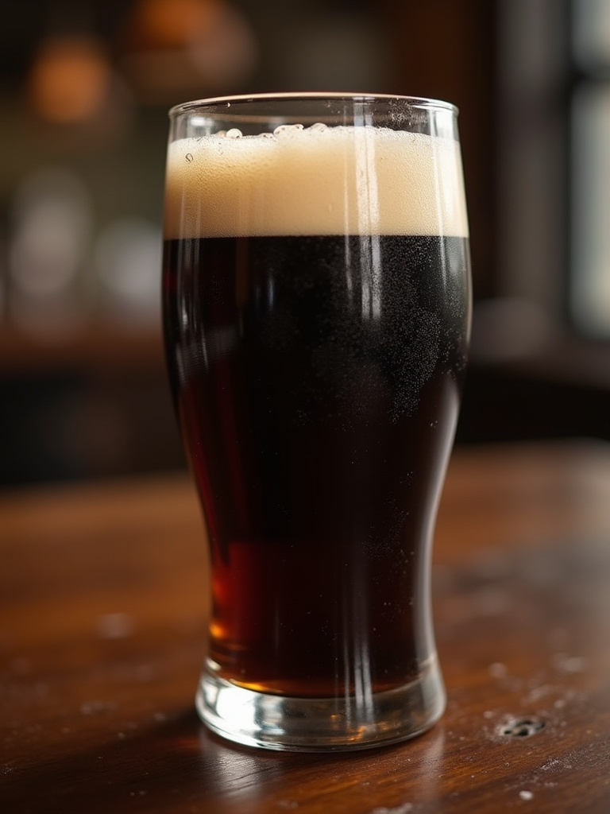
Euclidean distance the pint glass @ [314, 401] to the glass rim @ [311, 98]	7.4 centimetres.
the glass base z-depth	41.1 centimetres.
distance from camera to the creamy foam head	40.3 centimetres.
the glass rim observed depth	39.9 centimetres.
